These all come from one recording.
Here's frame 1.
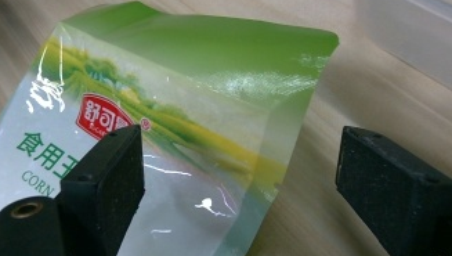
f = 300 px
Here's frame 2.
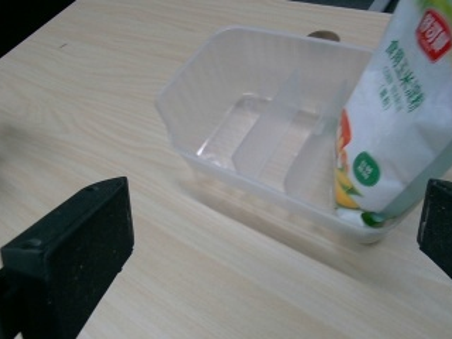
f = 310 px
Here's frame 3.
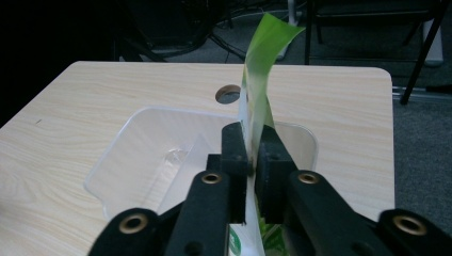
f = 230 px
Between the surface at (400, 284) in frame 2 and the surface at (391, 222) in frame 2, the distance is 58 mm.
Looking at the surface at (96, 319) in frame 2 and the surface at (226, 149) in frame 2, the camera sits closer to the surface at (96, 319) in frame 2.
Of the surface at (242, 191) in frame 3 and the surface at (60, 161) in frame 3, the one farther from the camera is the surface at (60, 161) in frame 3.
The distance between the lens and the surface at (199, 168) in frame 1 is 107 mm.
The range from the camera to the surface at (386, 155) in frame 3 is 282 mm.
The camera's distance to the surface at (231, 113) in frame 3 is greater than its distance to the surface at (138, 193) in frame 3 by 69 mm.
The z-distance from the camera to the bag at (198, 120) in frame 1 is 121 mm.
